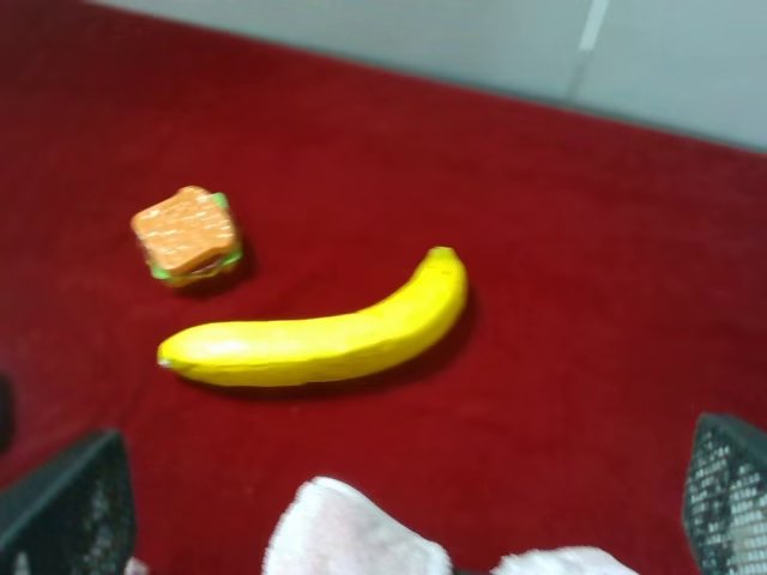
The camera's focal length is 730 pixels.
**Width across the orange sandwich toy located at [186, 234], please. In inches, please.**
2.3in

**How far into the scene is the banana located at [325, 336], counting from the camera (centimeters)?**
40.7cm

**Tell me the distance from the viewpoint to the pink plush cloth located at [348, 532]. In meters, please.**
0.315m

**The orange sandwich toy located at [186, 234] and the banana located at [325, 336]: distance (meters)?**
0.114m

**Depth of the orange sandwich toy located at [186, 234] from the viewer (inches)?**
17.6in

